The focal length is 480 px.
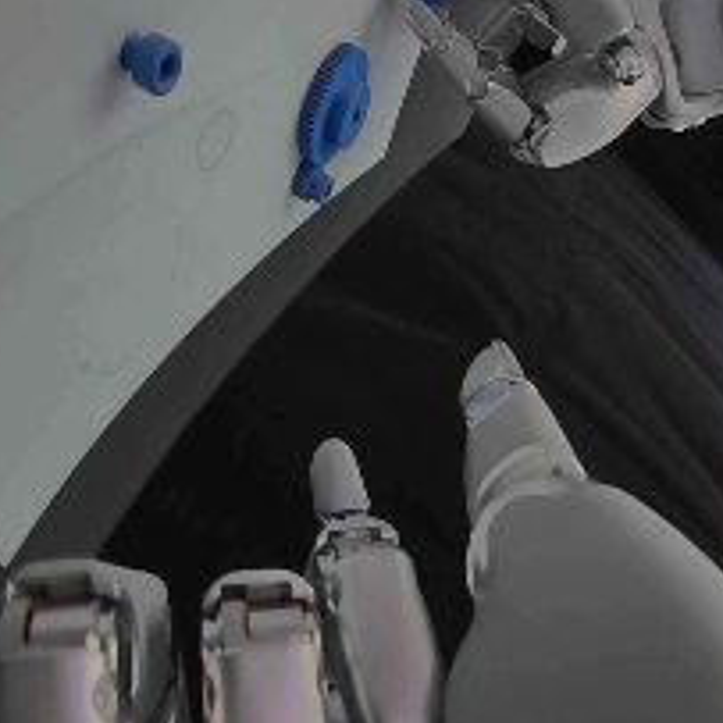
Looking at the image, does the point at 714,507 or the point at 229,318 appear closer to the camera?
the point at 229,318

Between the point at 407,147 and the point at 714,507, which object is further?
the point at 714,507

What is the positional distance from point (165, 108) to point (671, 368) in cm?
143.7

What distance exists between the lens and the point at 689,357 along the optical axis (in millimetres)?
1346

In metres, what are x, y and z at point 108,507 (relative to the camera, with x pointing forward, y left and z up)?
(0.282, 0.163, -0.064)

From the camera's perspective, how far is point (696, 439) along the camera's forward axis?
1099 mm

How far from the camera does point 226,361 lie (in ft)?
1.232

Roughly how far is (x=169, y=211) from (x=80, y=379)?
0.067 metres

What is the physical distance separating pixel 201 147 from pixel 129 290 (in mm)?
57

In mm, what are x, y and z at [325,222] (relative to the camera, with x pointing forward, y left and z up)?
(435, 33, 100)

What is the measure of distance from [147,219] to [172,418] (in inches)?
6.08

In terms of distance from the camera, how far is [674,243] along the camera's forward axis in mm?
1930

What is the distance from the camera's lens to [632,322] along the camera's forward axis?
1222 mm

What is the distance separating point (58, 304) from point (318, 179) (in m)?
0.177

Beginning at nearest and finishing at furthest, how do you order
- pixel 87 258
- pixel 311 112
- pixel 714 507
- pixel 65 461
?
pixel 87 258 → pixel 65 461 → pixel 311 112 → pixel 714 507

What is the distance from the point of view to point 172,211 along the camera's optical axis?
0.210 m

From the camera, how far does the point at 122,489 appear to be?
0.295 m

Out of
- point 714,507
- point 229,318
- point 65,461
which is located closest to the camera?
point 65,461

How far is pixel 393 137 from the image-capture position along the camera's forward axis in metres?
0.481

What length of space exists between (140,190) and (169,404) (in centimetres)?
15.5

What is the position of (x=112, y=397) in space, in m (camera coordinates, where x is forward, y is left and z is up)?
(0.224, 0.122, -0.008)

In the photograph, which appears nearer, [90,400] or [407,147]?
[90,400]

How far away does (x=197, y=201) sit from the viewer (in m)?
0.225
